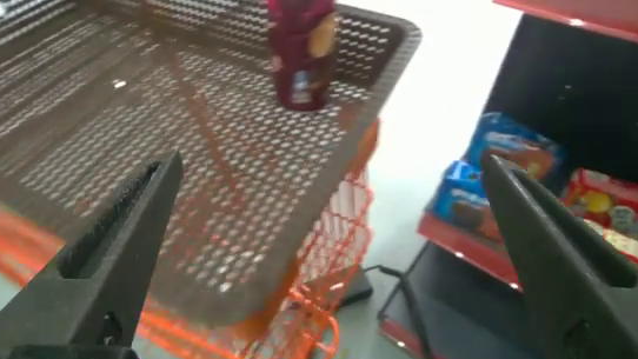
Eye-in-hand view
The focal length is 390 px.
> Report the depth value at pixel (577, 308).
8.5 cm.
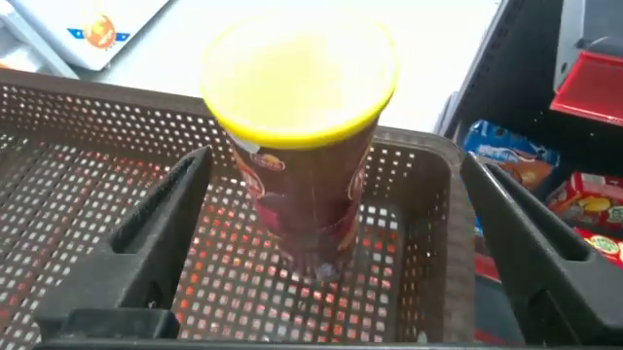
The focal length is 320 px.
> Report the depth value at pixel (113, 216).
31.8 cm.
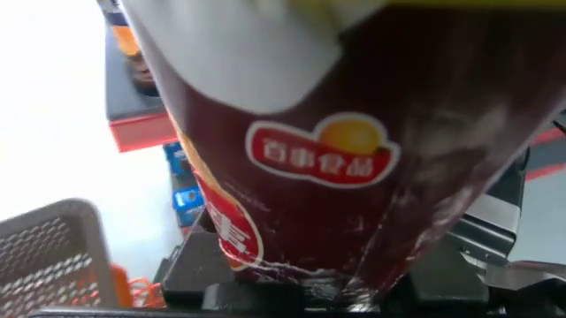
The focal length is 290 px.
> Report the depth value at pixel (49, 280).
35.7 cm.
